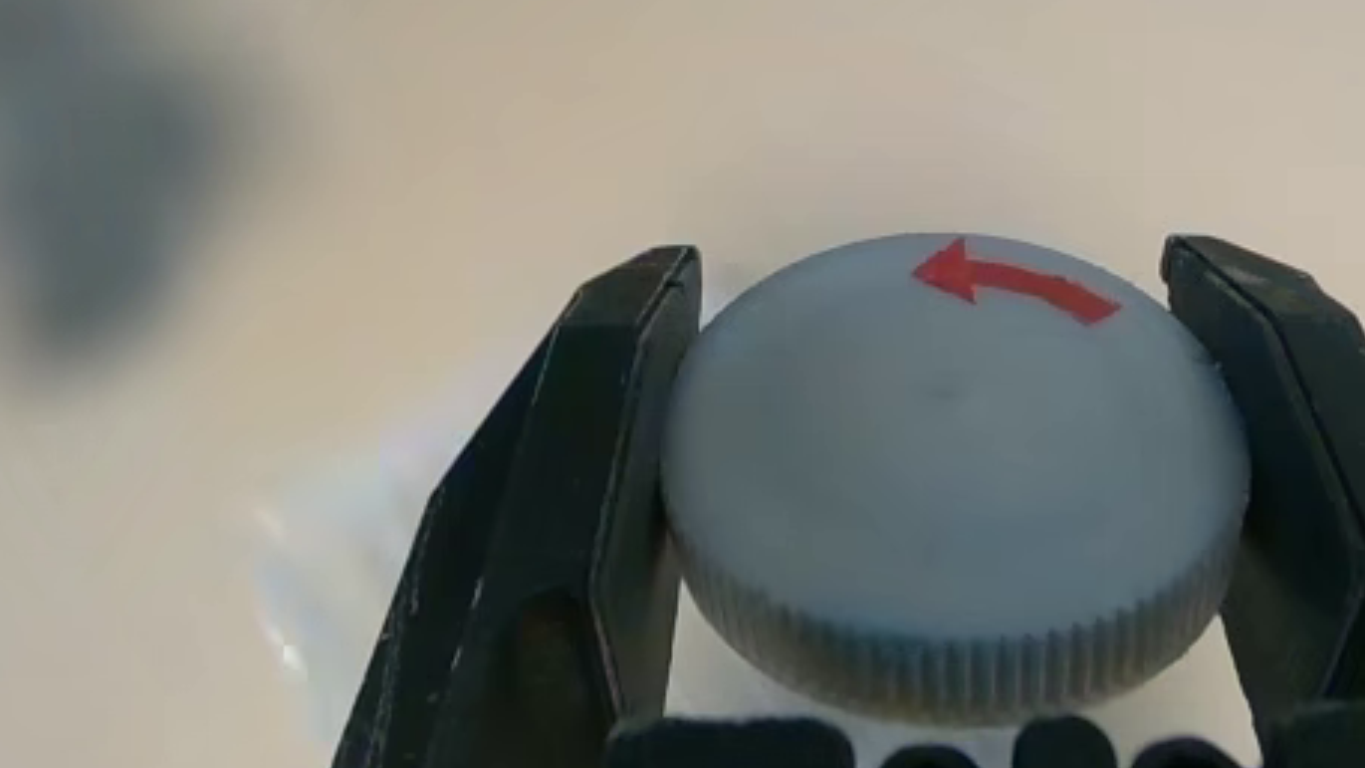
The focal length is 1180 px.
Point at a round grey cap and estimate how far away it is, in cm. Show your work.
Position in the image: (957, 467)
Opposite edges: (669, 417), (1235, 543)
Apparent span = √((1235 − 669)² + (543 − 417)²) = 580 px
Physical span ≈ 4.8 cm
Distance from the camera = focal length × physical span / apparent span = 1180 × 4.8 / 580 = 9.8 cm
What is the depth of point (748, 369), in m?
0.10
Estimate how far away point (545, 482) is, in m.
0.09
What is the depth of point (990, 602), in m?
0.09
